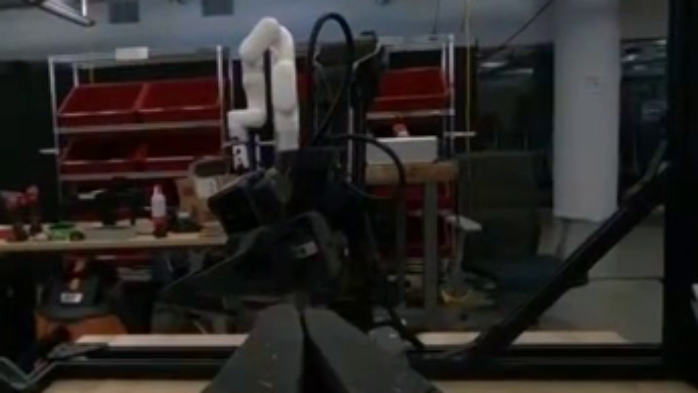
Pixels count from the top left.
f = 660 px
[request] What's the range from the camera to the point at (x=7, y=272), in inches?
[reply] Depth: 109.2 inches.
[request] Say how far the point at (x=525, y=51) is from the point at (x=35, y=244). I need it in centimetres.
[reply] Roughly 375.8 centimetres in a straight line.
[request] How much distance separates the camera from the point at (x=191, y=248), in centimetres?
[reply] Its depth is about 276.8 centimetres.
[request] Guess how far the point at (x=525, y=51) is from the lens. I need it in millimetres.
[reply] 5063 millimetres, roughly.
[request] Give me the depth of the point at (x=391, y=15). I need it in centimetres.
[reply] Roughly 509.1 centimetres.
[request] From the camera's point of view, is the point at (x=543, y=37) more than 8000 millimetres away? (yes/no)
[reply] No.
